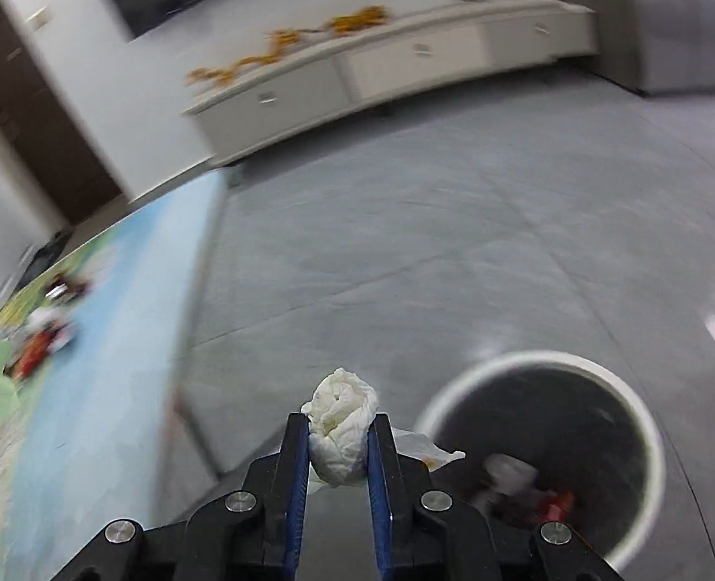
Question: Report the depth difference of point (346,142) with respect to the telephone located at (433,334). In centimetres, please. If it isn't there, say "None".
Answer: None

Question: Between point (638,224) and point (64,377), which is further from where the shot was taken?
Answer: point (638,224)

Question: Where in the image can you see a white tissue wad? If it isn't there, say "None".
Answer: (339,421)

Question: Please tell me the depth of the bin located at (642,434) as seen from the camera. In centimetres, please. If it isn't there, say "None".
Answer: 27.7

